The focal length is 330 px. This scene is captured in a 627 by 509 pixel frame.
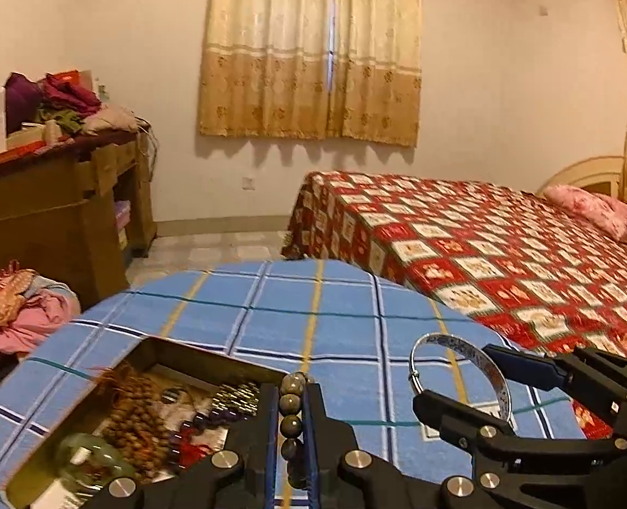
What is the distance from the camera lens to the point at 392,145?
2316 millimetres

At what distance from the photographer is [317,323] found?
1.223 feet

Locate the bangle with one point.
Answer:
[500, 390]

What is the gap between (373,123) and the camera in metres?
2.15

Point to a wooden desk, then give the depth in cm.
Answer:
(56,206), 88.3 cm

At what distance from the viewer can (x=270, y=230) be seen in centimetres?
237.5

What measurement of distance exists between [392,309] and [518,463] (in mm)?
319

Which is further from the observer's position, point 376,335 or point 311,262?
point 311,262

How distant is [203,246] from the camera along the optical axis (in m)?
2.05

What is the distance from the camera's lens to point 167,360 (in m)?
0.28

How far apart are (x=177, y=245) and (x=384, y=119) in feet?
5.36

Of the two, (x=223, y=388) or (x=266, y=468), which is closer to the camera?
(x=266, y=468)

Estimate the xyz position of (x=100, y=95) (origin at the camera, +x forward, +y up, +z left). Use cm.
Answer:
(153.7, 102.0, 121.9)

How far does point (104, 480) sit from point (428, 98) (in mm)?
2609

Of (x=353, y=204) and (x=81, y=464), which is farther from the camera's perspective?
(x=353, y=204)

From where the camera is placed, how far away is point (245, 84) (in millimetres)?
1877

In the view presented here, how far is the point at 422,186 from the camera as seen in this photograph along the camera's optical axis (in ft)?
4.39

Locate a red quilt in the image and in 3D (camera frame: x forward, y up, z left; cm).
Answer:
(500,260), at (62.5, 0.1, -39.2)

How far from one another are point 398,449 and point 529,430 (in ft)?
0.43

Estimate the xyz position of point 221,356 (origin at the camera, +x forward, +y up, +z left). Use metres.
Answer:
(0.253, -0.082, 0.074)
